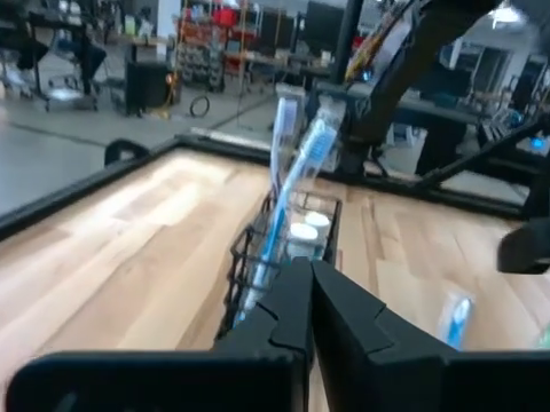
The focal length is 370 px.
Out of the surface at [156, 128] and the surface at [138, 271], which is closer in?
surface at [138, 271]
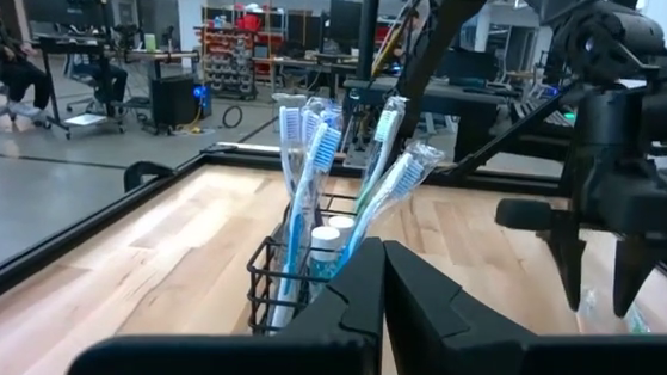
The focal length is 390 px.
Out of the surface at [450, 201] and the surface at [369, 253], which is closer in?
surface at [369, 253]
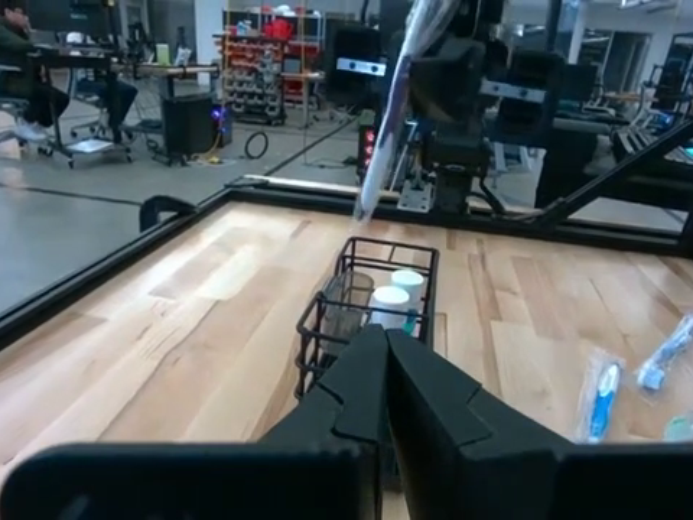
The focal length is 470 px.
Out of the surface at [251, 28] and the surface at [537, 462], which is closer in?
surface at [537, 462]
